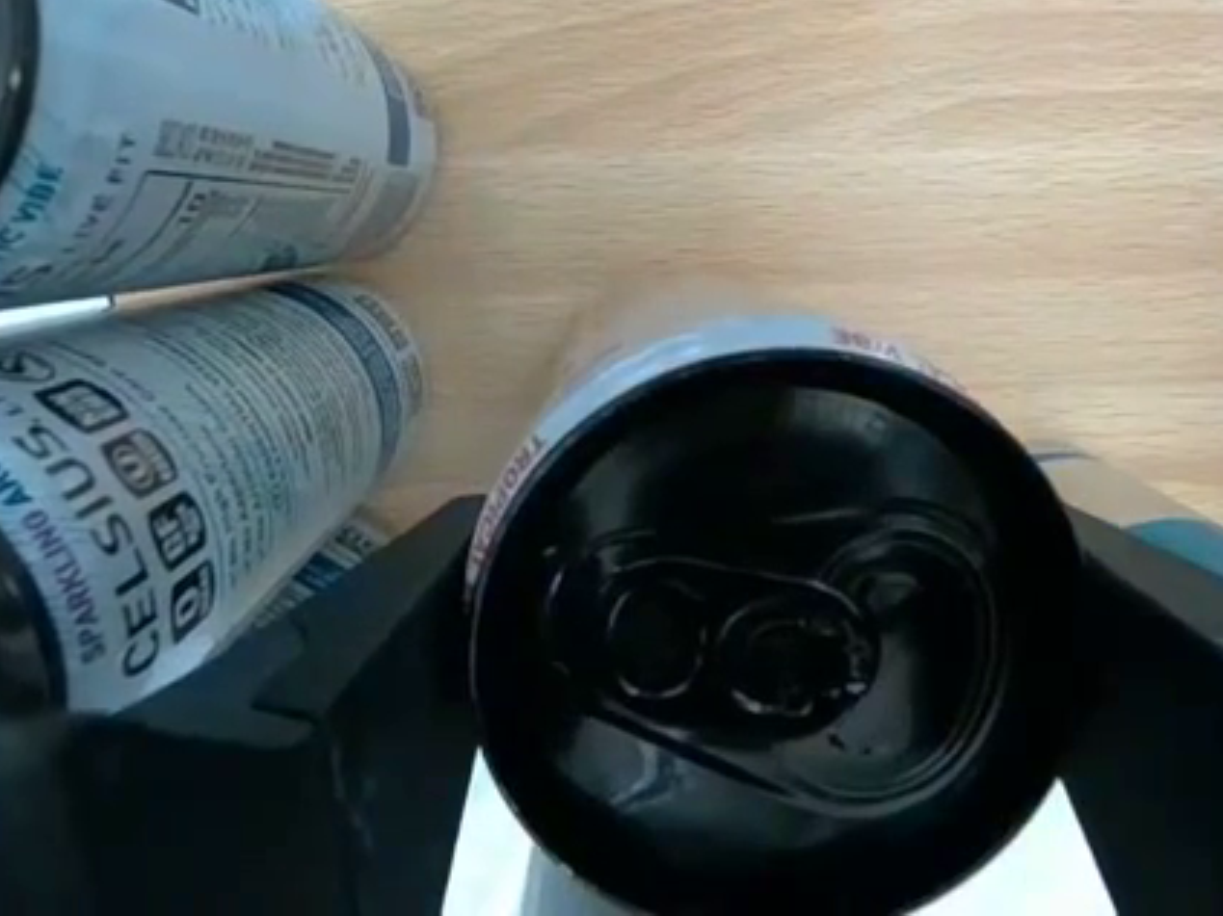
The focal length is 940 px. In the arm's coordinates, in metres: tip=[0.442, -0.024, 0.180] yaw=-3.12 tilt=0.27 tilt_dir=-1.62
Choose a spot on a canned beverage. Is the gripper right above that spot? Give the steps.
Canned beverage: pixel (776, 553)
Going straight down, the gripper lands at: (746, 558)
Gap right in the image ≈ 0.000 m
Gap up in the image ≈ 0.007 m
Image right, in the arm's axes = (cos(yaw), sin(yaw)) = (cos(-3.12), sin(-3.12)) = (-1.000, -0.022)
Image up, in the arm's axes = (-sin(yaw), cos(yaw)) = (0.022, -1.000)
Move = gap right * image right + gap up * image up = 0.000 * (-1.000, -0.022) + 0.007 * (0.022, -1.000) = (0.000, -0.007) m
New position = tip + move = (0.442, -0.024) + (0.000, -0.007) = (0.442, -0.031) m
Length of the move = sqrt(0.000^2 + (-0.007)^2) = 0.007 m
Lined up (within 0.02 m)? 0.007 < 0.02, so yes
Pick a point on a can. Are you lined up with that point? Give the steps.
Can: pixel (62, 111)
Going straight down, the gripper lands at: (746, 558)
Gap right in the image ≈ -0.062 m
Gap up in the image ≈ 0.045 m
Image right, in the arm's axes = (cos(yaw), sin(yaw)) = (cos(-3.12), sin(-3.12)) = (-1.000, -0.022)
Image up, in the arm's axes = (-sin(yaw), cos(yaw)) = (0.022, -1.000)
Move = gap right * image right + gap up * image up = -0.062 * (-1.000, -0.022) + 0.045 * (0.022, -1.000) = (0.063, -0.044) m
New position = tip + move = (0.442, -0.024) + (0.063, -0.044) = (0.505, -0.068) m
Length of the move = sqrt(0.063^2 + (-0.044)^2) = 0.077 m
Lined up (within 0.02 m)? 0.077 >= 0.02, so no
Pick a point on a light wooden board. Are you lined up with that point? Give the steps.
Light wooden board: pixel (1114, 166)
Going straight down, the gripper lands at: (746, 558)
Gap right in the image ≈ 0.106 m
Gap up in the image ≈ 0.066 m
Image right, in the arm's axes = (cos(yaw), sin(yaw)) = (cos(-3.12), sin(-3.12)) = (-1.000, -0.022)
Image up, in the arm's axes = (-sin(yaw), cos(yaw)) = (0.022, -1.000)
Move = gap right * image right + gap up * image up = 0.106 * (-1.000, -0.022) + 0.066 * (0.022, -1.000) = (-0.105, -0.068) m
New position = tip + move = (0.442, -0.024) + (-0.105, -0.068) = (0.337, -0.092) m
Length of the move = sqrt((-0.105)^2 + (-0.068)^2) = 0.125 m
Lined up (within 0.02 m)? 0.125 >= 0.02, so no
